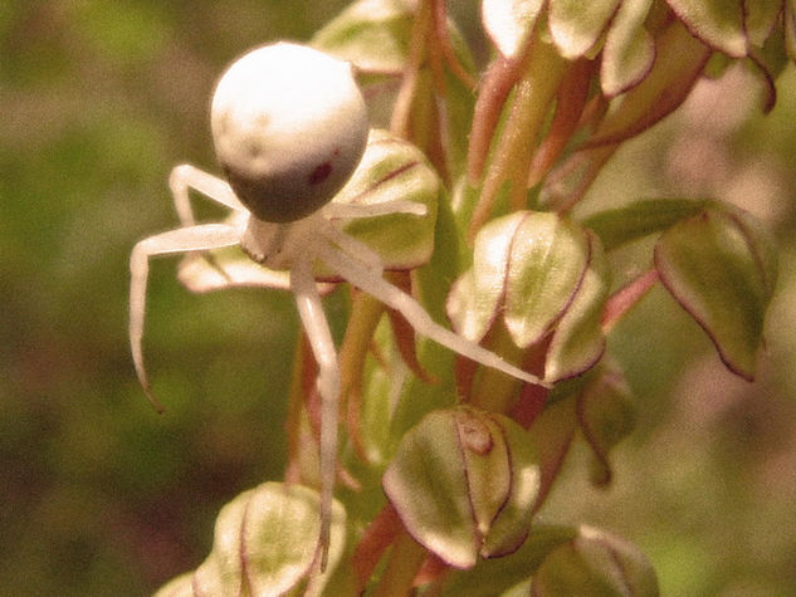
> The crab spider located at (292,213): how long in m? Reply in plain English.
The estimate for the length of the crab spider located at (292,213) is 0.02 meters.
